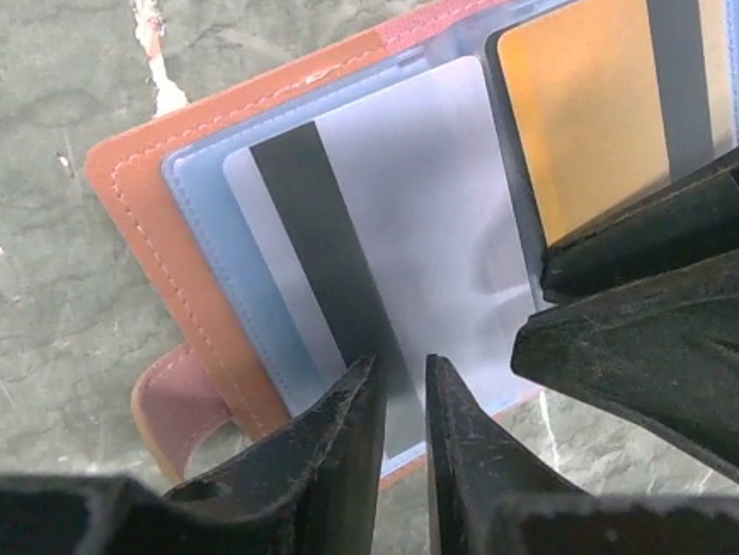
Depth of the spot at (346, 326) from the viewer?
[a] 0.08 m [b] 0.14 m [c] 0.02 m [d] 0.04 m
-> [b] 0.14 m
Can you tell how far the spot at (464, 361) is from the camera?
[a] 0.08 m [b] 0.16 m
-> [b] 0.16 m
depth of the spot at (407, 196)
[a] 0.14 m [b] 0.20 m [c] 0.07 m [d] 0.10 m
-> [a] 0.14 m
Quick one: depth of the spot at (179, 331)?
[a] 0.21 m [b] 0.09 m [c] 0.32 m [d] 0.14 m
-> [d] 0.14 m
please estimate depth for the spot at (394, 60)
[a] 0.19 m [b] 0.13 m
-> [b] 0.13 m
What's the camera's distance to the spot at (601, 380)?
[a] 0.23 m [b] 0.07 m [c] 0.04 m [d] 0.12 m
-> [d] 0.12 m
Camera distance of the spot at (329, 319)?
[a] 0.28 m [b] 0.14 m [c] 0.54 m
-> [b] 0.14 m
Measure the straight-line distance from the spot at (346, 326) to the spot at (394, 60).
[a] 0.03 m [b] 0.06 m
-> [b] 0.06 m
